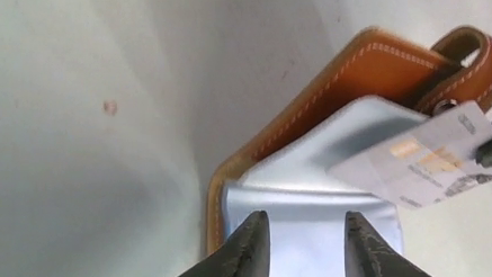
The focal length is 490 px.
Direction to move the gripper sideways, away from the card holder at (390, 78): left.
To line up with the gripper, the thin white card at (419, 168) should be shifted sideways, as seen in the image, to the left.
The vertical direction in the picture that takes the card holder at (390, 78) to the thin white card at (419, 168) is down.
